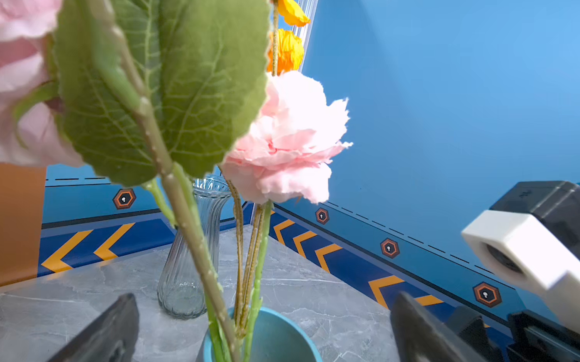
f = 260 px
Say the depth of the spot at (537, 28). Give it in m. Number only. 0.534
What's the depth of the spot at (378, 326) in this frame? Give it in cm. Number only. 57.6
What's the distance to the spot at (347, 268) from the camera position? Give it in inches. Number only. 30.4
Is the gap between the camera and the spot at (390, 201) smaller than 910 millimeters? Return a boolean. True
